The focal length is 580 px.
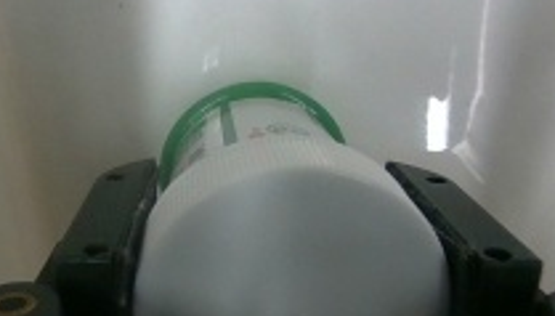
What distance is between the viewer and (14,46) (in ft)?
0.392

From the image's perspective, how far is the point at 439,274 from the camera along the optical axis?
3.07 inches

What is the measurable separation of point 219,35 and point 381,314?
7.2 cm

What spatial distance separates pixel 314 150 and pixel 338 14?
0.058 meters

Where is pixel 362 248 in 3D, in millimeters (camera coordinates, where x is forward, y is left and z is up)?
(74, -10, -11)

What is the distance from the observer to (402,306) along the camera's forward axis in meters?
0.077

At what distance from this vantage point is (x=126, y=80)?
12.6cm

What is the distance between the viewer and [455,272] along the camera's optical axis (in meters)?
0.080

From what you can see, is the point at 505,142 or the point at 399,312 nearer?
the point at 399,312

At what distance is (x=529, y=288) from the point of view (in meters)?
0.076

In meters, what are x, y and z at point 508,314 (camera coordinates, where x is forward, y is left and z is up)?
(0.077, -0.029, -0.020)

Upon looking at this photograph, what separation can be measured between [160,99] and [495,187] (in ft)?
0.274

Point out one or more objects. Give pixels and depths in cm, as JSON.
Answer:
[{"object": "white cylindrical bottle", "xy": [290, 309], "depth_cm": 7.4}]

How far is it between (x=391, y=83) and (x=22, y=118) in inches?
3.29

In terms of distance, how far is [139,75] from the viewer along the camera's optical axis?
12.6 centimetres

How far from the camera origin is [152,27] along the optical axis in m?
0.122

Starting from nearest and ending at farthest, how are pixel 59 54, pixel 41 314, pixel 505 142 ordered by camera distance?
pixel 41 314, pixel 59 54, pixel 505 142

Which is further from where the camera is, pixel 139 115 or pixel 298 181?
pixel 139 115
